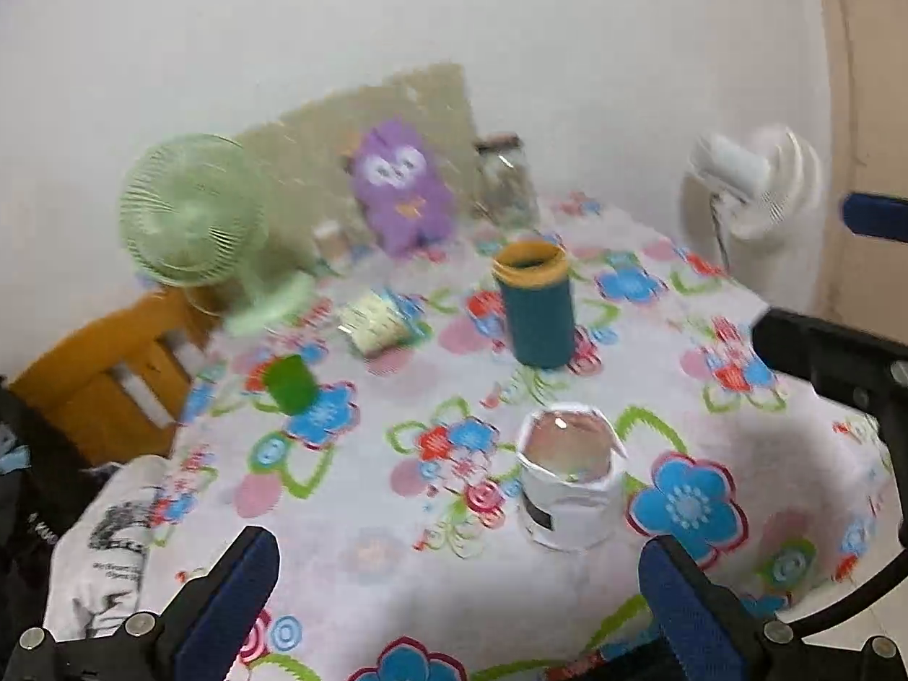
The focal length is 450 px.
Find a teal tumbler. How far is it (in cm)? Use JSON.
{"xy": [537, 313], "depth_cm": 35.7}
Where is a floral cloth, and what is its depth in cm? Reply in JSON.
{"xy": [378, 552], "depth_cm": 31.0}
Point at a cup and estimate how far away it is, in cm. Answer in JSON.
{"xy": [568, 479], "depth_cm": 22.9}
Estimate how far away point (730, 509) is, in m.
0.258
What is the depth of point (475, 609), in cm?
26.2
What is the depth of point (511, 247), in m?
0.370
